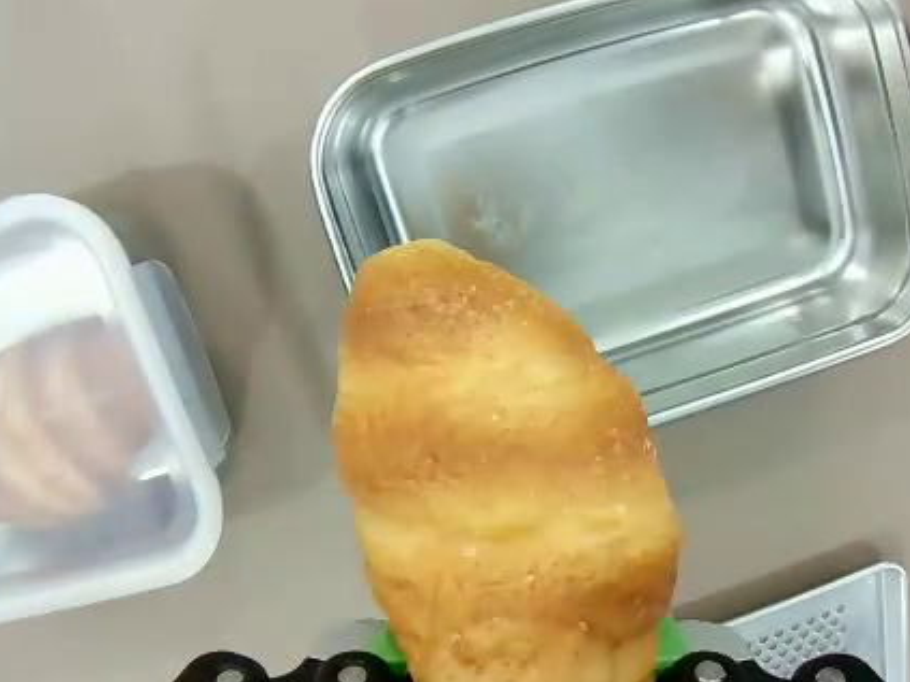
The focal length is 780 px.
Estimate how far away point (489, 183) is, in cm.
26.3
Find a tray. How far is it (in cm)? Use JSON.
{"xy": [829, 612], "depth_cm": 33.8}
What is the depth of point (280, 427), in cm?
28.6
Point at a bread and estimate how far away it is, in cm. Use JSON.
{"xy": [506, 515], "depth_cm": 9.6}
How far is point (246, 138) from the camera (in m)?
0.252
